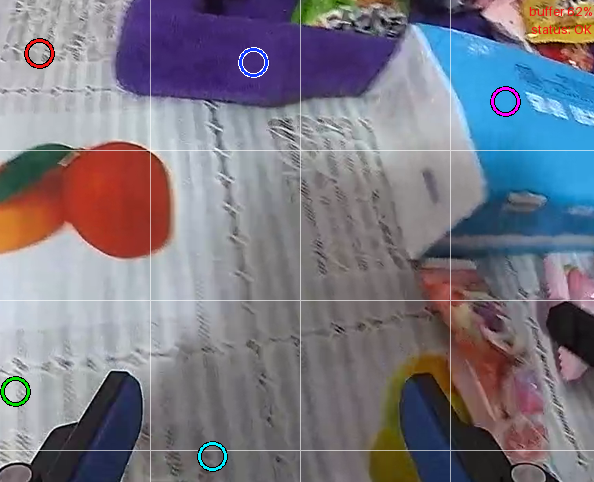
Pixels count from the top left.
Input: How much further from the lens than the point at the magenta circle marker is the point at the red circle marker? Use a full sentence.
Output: Along the viewing axis, the point at the red circle marker lies beyond the point at the magenta circle marker by 27 mm.
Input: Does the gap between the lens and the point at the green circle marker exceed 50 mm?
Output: yes
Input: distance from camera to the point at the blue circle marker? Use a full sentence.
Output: From the viewpoint of this photo, the point at the blue circle marker is 191 mm away.
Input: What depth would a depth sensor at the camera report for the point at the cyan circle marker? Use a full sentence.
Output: The distance between the lens and the point at the cyan circle marker is 139 mm.
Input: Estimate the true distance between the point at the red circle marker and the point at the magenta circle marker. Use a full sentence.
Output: Measured in 3D, the distance from the point at the red circle marker to the point at the magenta circle marker is 207 mm.
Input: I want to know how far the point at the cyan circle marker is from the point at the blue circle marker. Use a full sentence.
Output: The point at the blue circle marker lies at a distance from the point at the cyan circle marker of about 151 mm.
